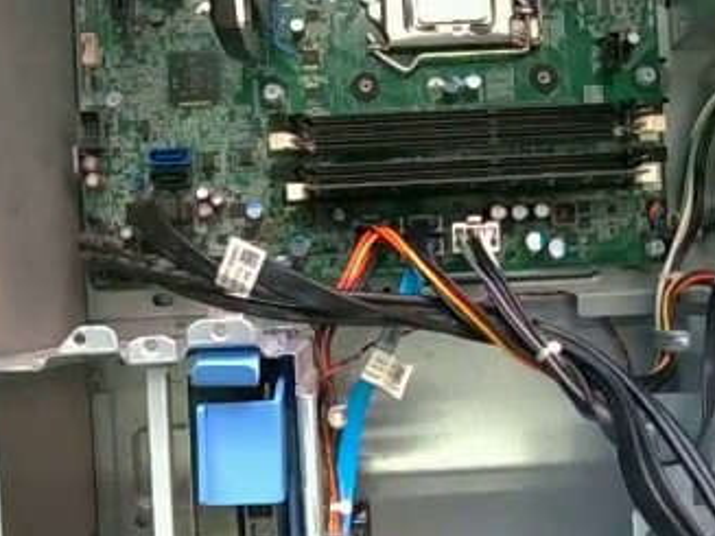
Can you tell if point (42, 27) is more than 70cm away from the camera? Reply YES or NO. NO
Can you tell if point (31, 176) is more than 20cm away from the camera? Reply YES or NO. YES
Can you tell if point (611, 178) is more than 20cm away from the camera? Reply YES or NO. YES
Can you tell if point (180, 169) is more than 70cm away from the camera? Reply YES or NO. NO
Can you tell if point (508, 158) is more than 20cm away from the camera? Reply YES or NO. YES
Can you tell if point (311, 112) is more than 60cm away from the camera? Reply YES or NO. NO
